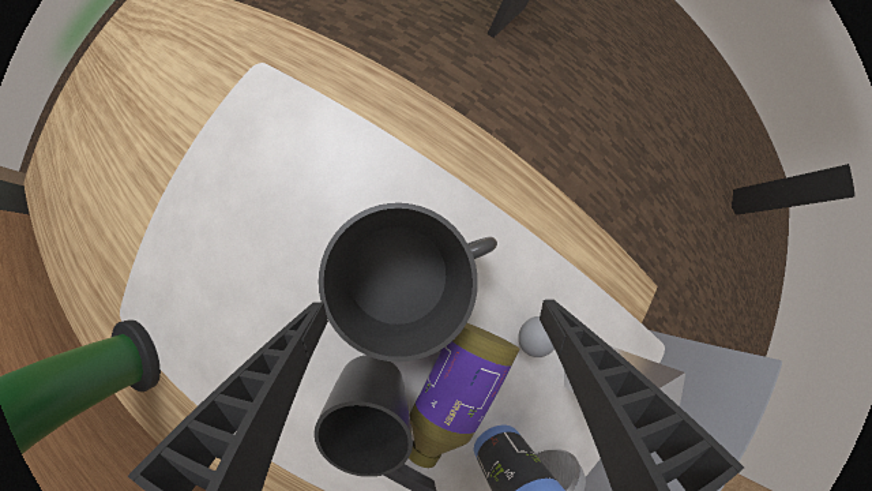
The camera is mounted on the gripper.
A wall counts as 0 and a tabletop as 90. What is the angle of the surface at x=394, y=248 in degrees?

90 deg

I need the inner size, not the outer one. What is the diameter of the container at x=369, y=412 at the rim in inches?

2.3 inches

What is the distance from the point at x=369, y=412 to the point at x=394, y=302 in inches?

4.4 inches

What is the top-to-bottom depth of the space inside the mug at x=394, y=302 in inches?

3.3 inches

